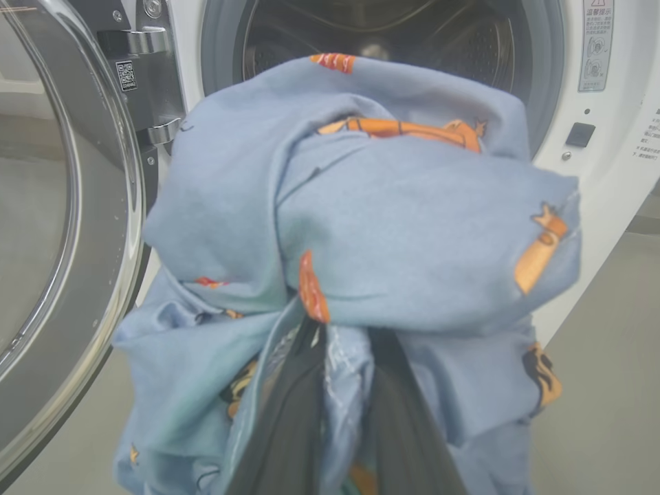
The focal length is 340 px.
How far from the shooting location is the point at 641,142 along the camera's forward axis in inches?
10.85

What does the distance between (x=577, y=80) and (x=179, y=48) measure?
1.106ft

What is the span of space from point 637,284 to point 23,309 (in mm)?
1119

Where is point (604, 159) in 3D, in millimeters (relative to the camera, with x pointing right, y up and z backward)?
(259, 83, -296)

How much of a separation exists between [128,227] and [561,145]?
0.360m

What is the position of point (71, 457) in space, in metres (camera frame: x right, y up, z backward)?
(-0.337, -0.274, -0.455)

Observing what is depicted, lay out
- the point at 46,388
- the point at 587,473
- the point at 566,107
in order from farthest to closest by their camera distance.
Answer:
the point at 587,473
the point at 566,107
the point at 46,388

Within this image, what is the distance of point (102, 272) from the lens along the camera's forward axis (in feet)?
0.699

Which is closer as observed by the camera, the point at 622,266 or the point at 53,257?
the point at 53,257

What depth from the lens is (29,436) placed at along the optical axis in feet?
0.568

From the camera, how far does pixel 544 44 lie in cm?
25.4

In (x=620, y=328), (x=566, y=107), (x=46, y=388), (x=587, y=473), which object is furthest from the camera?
(x=620, y=328)

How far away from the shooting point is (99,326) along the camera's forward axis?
0.204m

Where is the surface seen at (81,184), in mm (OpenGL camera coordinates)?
(-150, 38, -210)

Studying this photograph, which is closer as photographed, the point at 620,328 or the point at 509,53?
the point at 509,53

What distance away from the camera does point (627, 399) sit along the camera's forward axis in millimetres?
537

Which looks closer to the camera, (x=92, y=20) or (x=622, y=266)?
(x=92, y=20)

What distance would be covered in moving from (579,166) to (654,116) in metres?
0.069

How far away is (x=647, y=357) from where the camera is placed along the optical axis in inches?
23.92

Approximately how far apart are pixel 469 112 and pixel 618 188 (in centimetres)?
32.7

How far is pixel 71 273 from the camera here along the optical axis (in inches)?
8.92

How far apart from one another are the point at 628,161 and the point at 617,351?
1.714 ft

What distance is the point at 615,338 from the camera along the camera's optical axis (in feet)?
2.110
